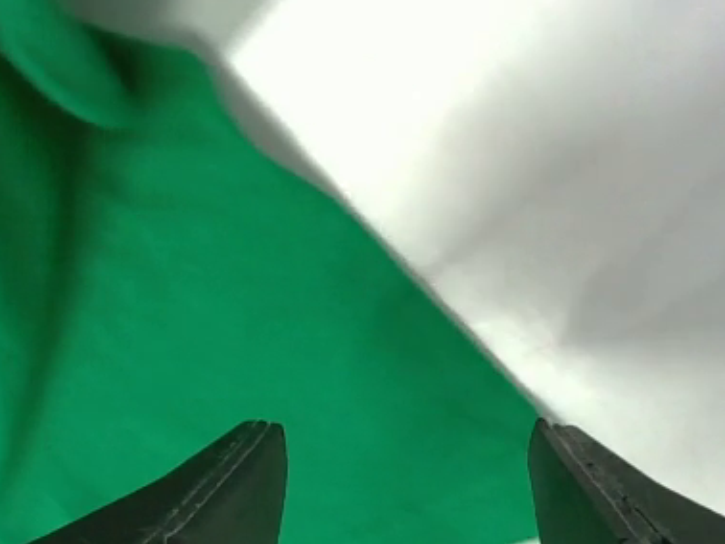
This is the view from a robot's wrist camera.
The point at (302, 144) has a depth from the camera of 16 centimetres.
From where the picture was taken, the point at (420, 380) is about 18 centimetres away.
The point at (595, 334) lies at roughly 16 centimetres from the camera.
